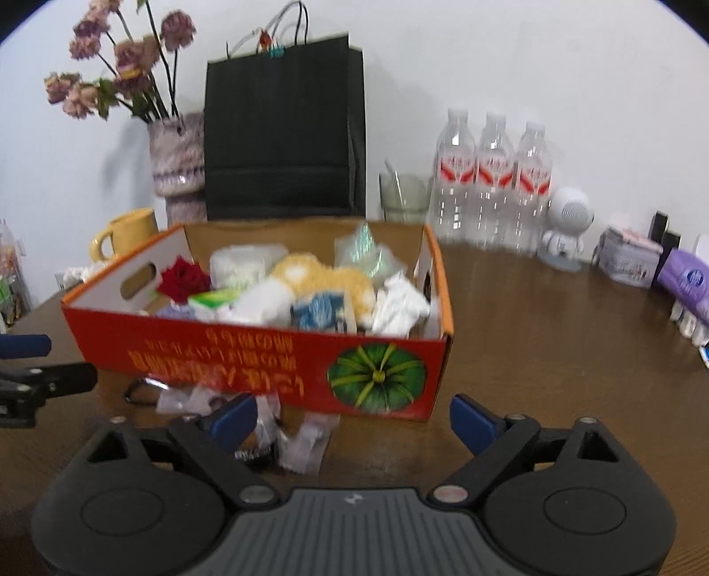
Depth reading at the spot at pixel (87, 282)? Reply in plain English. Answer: The depth is 24.3 centimetres.
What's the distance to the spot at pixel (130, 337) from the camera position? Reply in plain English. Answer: It's 20.8 centimetres away.
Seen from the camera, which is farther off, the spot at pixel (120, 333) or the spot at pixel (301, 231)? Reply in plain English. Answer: The spot at pixel (301, 231) is farther.
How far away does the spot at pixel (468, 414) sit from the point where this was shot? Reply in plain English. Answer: Looks like 11.5 centimetres.
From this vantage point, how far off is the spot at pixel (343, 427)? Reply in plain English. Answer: 20.9 centimetres or so.
